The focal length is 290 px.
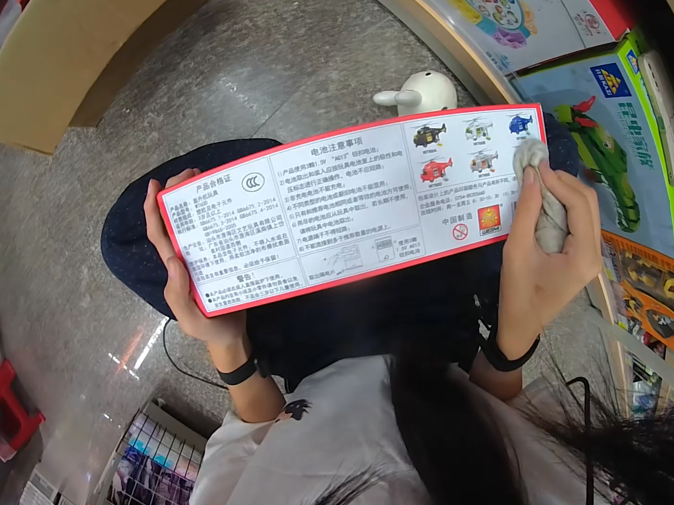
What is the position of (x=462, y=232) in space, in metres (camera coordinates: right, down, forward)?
(0.085, -0.014, 0.188)

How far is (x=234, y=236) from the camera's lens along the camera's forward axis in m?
0.185

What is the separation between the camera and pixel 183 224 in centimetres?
18.1

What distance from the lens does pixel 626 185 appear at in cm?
24.6

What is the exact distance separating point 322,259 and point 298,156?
0.068 m

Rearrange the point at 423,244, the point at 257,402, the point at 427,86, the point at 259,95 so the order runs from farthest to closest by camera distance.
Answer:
the point at 259,95 → the point at 427,86 → the point at 257,402 → the point at 423,244

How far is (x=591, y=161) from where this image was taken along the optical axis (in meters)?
0.294

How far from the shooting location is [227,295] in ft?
0.650

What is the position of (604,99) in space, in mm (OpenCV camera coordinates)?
(297, -180, 192)

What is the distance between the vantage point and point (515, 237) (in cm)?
17.2

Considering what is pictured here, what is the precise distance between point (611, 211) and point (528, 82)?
25.4cm

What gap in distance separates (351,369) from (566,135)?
0.392 metres

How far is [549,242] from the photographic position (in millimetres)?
154

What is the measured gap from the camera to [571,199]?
139 millimetres

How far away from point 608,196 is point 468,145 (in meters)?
0.364

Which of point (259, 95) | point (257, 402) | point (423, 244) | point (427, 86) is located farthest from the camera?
point (259, 95)

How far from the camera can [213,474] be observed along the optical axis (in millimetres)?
196

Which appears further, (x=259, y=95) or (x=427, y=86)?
(x=259, y=95)

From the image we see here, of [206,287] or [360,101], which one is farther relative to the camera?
[360,101]

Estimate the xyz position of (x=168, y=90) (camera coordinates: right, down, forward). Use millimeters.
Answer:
(-333, -308, 433)

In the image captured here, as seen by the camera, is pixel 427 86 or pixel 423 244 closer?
pixel 423 244

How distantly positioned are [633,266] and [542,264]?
1.533 ft

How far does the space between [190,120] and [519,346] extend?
1.938 ft
